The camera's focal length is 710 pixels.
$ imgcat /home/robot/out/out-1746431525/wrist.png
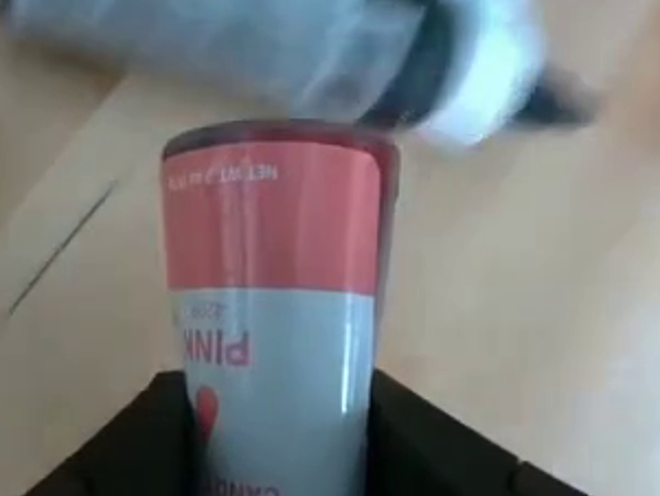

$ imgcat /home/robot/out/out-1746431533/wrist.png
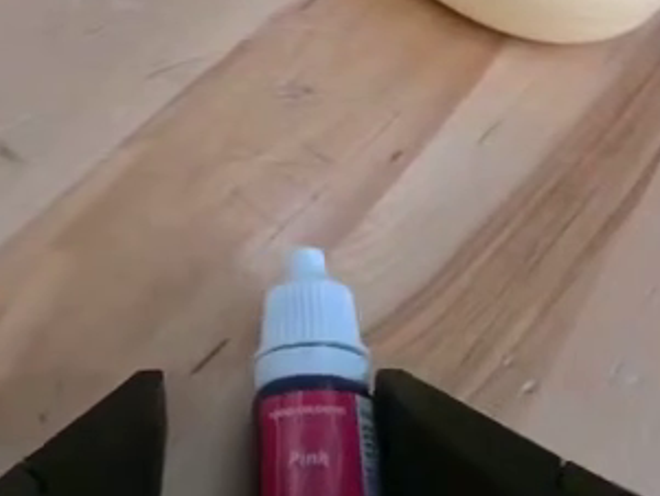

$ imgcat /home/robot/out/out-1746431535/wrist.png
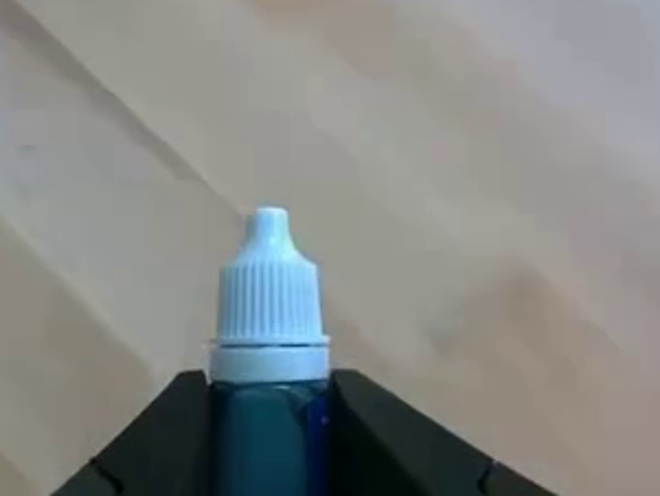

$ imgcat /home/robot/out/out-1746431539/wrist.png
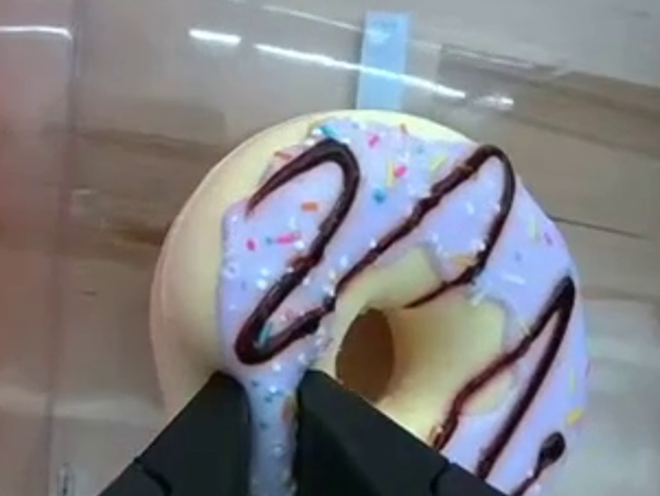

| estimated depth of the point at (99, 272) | 5.6 inches |
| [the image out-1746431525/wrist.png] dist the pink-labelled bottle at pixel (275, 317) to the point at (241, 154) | 0.8 inches |
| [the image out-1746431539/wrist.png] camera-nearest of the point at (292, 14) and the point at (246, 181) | The point at (246, 181) |
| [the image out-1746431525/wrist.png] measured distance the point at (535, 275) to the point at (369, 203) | 3.7 inches |
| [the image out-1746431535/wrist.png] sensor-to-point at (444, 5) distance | 8.2 inches |
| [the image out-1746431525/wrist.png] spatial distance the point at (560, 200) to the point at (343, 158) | 4.2 inches |
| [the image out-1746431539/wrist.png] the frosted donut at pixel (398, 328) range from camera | 5.0 inches |
